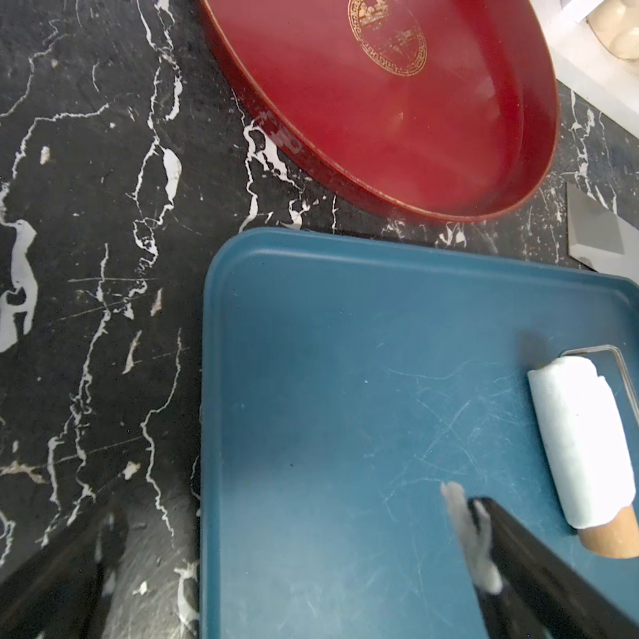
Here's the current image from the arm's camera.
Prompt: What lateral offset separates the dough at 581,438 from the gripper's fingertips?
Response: The off-center distance of the dough at 581,438 from the gripper centerline is 17.2 centimetres right.

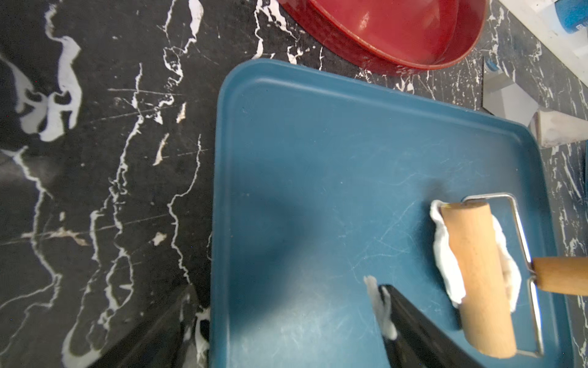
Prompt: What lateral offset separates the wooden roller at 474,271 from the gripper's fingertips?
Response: The off-center distance of the wooden roller at 474,271 from the gripper centerline is 14.5 centimetres right.

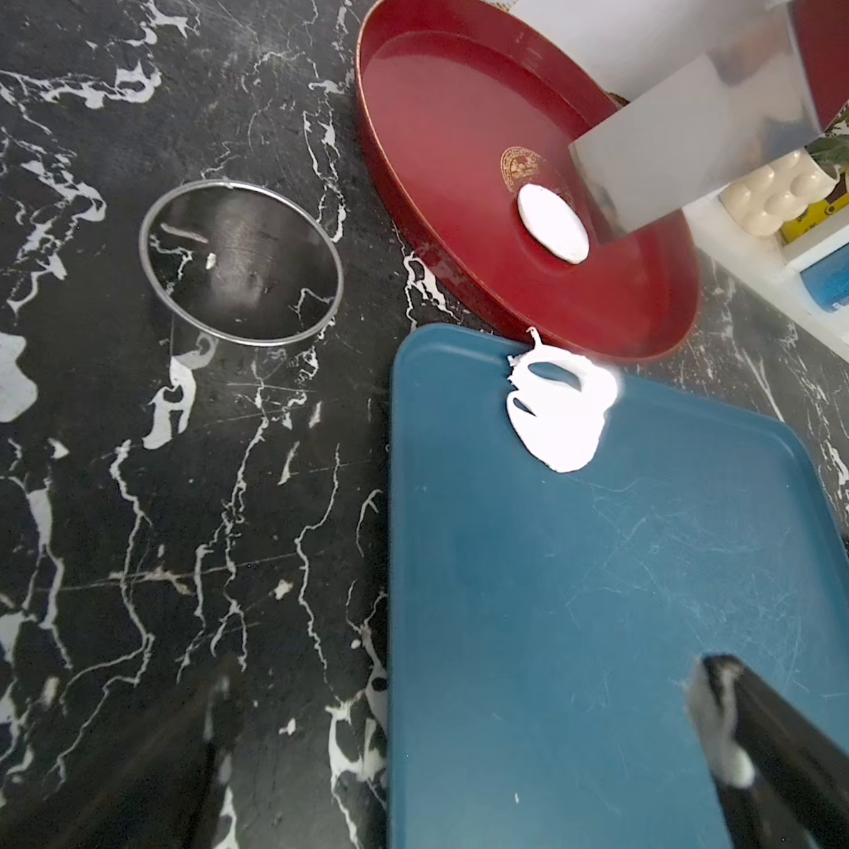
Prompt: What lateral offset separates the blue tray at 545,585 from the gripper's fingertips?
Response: The off-center distance of the blue tray at 545,585 from the gripper centerline is 3.5 centimetres right.

